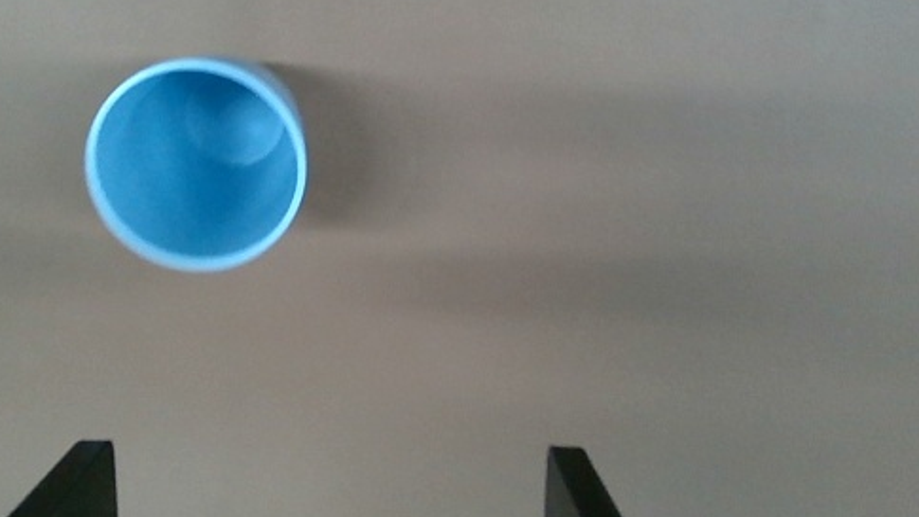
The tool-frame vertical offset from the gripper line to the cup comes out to 2.0 inches up.
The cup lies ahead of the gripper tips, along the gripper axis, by 8.0 inches.
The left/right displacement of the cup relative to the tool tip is 3.1 inches left.
